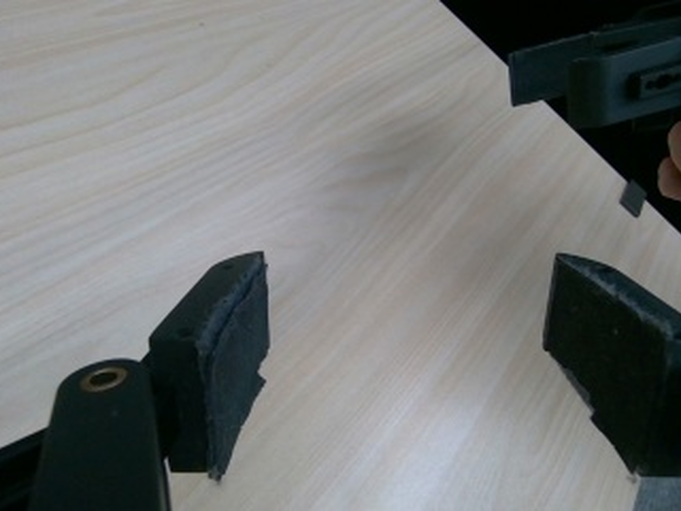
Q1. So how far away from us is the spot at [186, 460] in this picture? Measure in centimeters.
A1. approximately 7.4 centimeters

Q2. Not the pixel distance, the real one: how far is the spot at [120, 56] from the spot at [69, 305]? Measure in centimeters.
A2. approximately 15.2 centimeters

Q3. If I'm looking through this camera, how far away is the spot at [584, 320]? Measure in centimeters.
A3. approximately 8.4 centimeters

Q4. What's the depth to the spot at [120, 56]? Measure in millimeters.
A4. approximately 269 millimeters

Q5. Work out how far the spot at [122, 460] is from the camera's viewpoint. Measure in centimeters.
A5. approximately 5.3 centimeters

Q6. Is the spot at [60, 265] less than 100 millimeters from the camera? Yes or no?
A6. no

